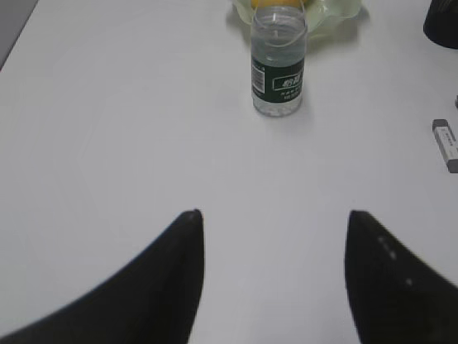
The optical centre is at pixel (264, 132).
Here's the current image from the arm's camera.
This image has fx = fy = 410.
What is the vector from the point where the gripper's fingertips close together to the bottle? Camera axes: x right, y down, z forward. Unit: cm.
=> (1.0, -13.9, 27.5)
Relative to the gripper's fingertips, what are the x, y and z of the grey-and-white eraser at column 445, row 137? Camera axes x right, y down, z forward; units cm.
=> (19.2, -2.8, 32.2)
